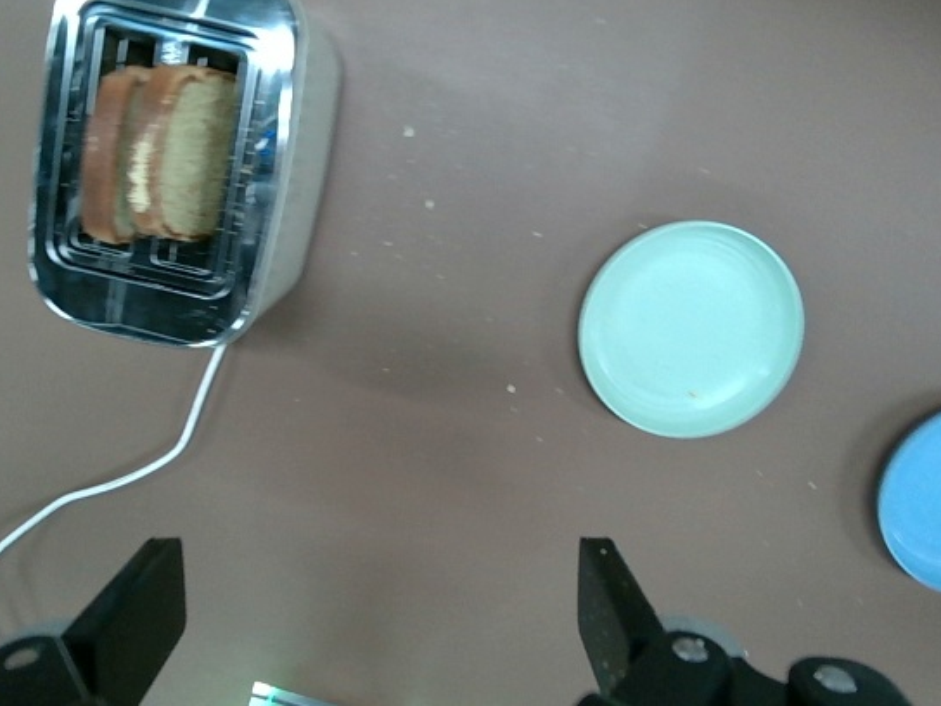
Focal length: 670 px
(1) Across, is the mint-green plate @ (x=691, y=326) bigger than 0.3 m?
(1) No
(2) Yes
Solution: (1) No
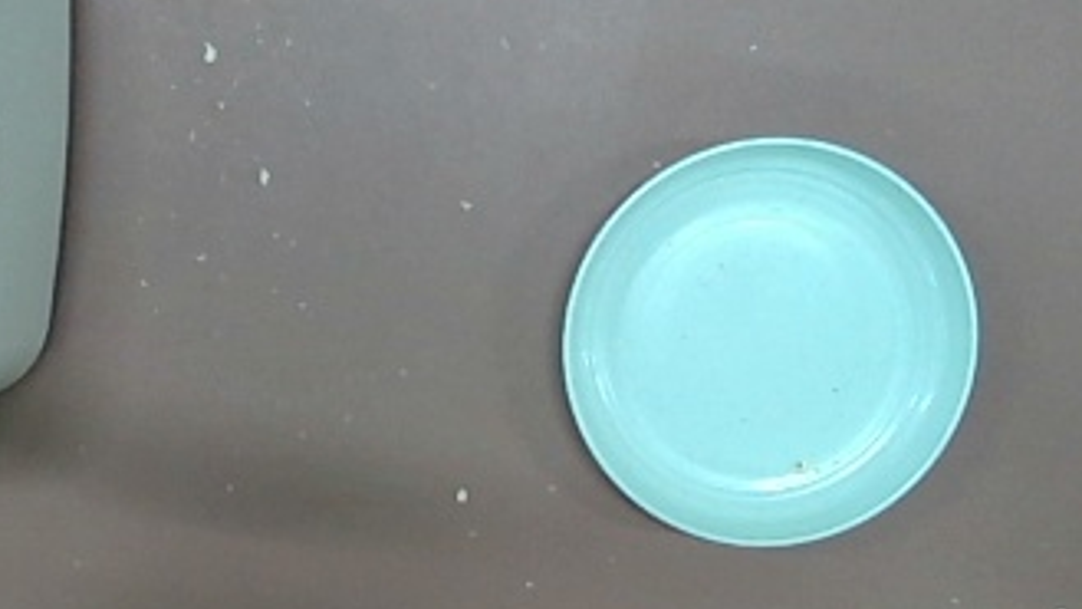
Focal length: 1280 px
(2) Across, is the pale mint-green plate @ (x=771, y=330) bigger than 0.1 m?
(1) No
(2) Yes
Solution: (2) Yes
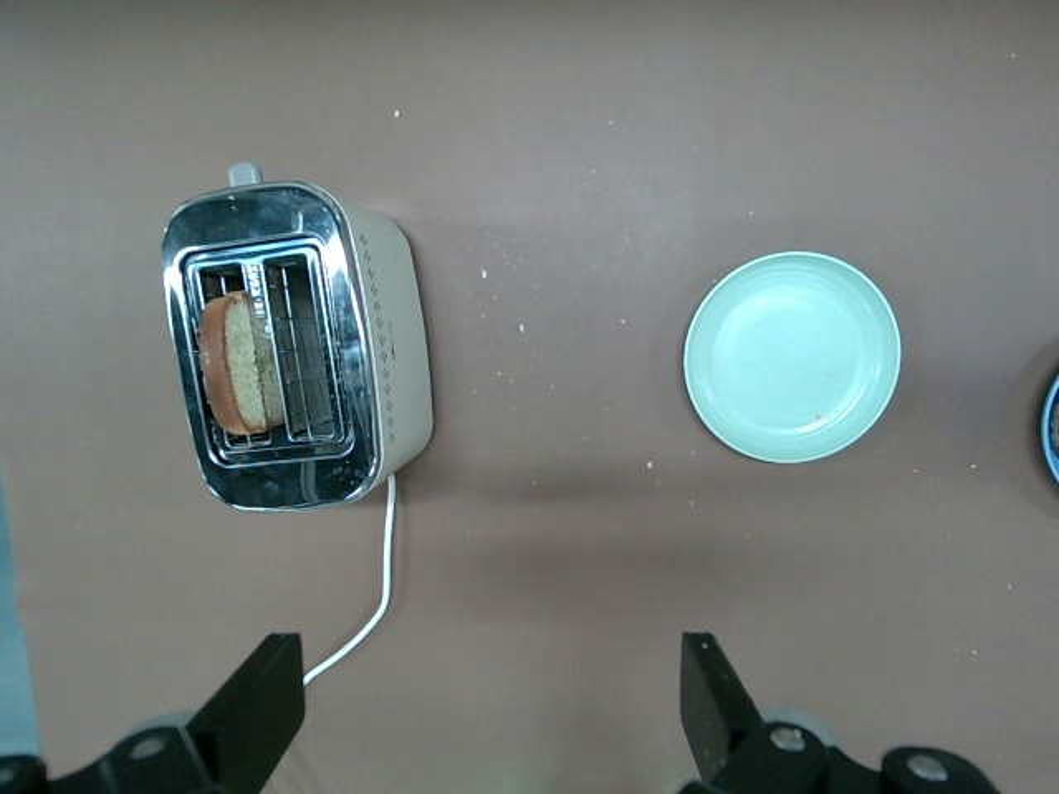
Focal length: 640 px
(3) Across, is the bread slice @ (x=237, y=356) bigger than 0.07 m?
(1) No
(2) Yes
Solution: (1) No
